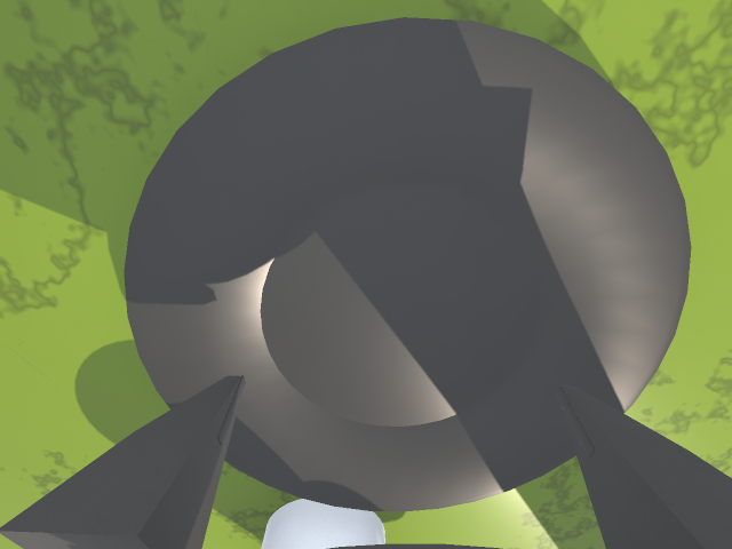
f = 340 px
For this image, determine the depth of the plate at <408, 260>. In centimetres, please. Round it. 12
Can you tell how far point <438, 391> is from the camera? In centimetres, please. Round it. 14
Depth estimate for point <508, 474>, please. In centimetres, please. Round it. 15
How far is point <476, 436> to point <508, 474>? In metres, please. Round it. 0.02
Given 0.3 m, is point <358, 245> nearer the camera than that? yes
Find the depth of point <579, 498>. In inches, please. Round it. 7
